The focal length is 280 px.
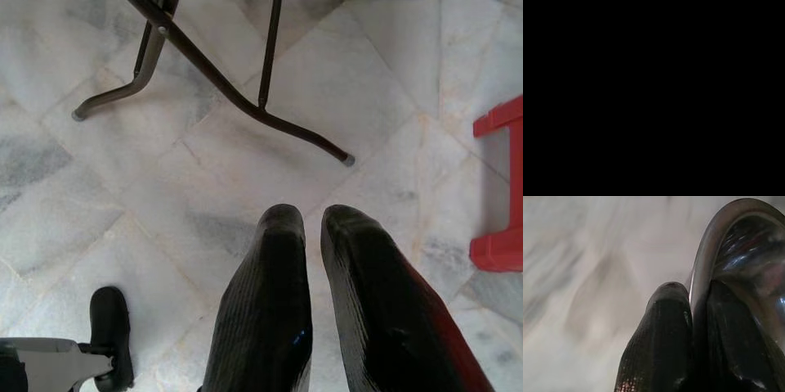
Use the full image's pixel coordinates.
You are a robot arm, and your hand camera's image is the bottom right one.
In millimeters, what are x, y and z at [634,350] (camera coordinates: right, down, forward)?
(-4, 13, 66)

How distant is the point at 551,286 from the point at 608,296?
0.233 meters

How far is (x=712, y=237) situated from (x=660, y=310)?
0.130 ft

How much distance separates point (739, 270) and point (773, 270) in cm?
3.1

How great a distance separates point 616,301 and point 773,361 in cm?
89.5

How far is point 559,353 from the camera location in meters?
0.891

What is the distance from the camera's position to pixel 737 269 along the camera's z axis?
0.162 m

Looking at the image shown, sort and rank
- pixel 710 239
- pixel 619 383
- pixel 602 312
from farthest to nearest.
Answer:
pixel 602 312, pixel 710 239, pixel 619 383

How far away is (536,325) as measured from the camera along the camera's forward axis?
3.114ft

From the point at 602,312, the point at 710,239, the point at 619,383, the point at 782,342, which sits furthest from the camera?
the point at 602,312

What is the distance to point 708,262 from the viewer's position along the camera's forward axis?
0.297 feet

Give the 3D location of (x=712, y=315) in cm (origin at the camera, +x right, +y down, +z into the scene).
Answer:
(1.6, 0.6, 7.5)

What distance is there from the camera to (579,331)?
2.986 feet

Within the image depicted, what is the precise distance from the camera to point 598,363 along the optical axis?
2.810 feet

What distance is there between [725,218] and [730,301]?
0.150 feet

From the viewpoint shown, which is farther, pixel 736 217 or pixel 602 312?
pixel 602 312

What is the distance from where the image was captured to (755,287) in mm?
174

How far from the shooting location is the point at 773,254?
0.168m

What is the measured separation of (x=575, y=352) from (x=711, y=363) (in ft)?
2.846

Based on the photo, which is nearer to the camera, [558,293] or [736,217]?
[736,217]

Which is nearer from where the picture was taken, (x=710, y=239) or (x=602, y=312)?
(x=710, y=239)

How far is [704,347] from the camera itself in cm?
7.6

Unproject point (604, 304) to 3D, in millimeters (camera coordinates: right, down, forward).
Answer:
(-164, 33, 947)
